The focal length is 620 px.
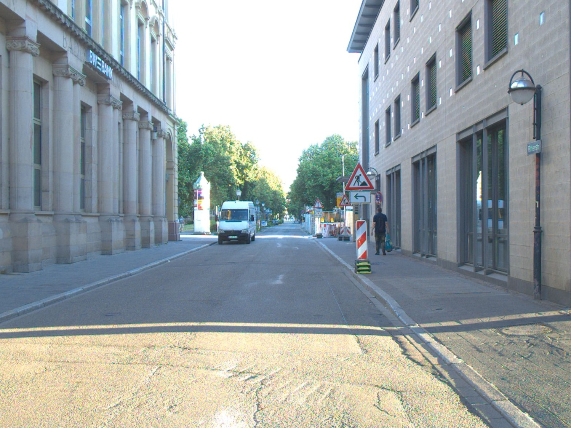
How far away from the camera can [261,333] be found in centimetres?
834

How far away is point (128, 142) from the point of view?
27556mm

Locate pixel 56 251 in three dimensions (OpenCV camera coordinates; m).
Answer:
(-7.04, 1.10, 19.09)

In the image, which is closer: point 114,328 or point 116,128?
point 114,328

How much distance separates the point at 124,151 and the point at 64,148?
26.8ft

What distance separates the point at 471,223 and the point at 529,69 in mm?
5397

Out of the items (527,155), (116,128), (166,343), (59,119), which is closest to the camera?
(166,343)

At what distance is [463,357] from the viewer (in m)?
6.94

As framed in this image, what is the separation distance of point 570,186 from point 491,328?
2685mm

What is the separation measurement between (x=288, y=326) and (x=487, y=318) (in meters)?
2.96

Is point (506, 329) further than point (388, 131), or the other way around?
point (388, 131)

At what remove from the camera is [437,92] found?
705 inches

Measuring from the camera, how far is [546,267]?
10.3 m

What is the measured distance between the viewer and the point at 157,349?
289 inches

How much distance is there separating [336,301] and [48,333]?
523 centimetres

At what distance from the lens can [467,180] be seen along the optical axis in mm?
15691

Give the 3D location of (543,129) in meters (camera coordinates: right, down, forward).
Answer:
(4.36, -1.37, 10.32)

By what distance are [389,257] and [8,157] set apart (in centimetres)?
1252

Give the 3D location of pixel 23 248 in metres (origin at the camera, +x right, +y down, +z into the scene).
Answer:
(-6.87, 0.87, 16.32)

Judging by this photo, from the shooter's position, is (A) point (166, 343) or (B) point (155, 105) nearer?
(A) point (166, 343)

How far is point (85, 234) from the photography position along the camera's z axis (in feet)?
67.7

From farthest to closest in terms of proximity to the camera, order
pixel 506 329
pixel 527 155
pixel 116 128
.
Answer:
pixel 116 128 → pixel 527 155 → pixel 506 329

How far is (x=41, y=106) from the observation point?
19.1 meters
